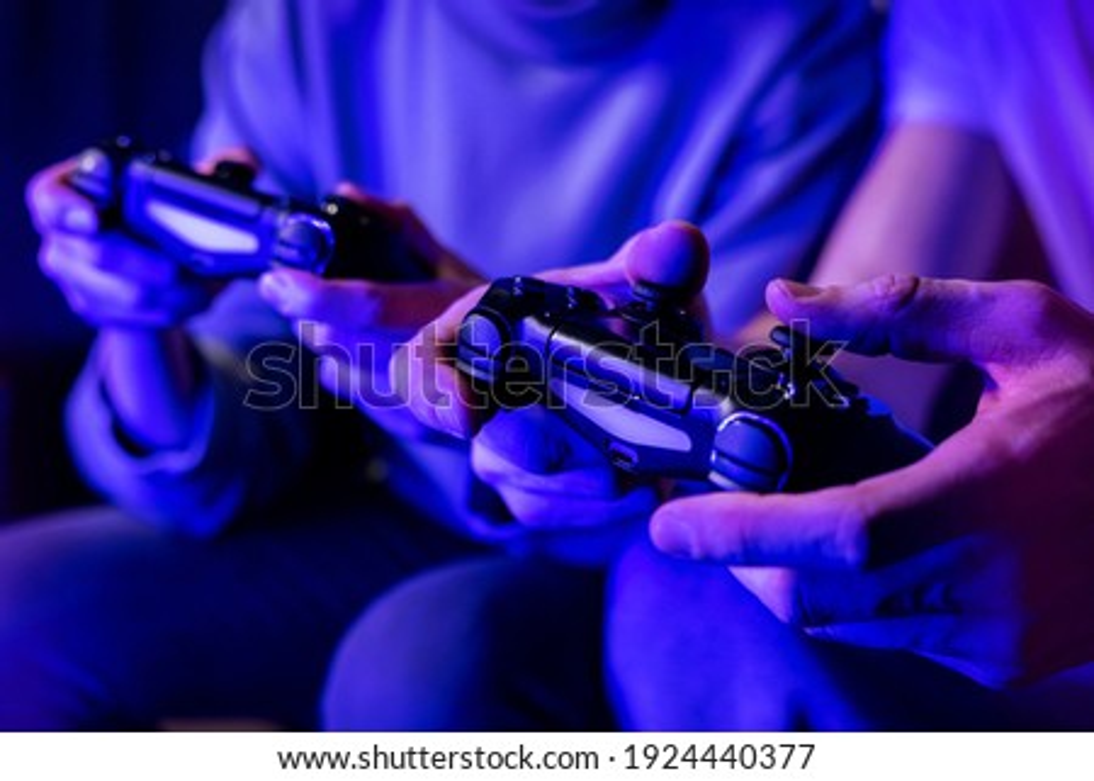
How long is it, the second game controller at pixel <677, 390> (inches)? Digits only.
6.1
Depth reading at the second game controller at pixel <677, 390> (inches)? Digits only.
24.5
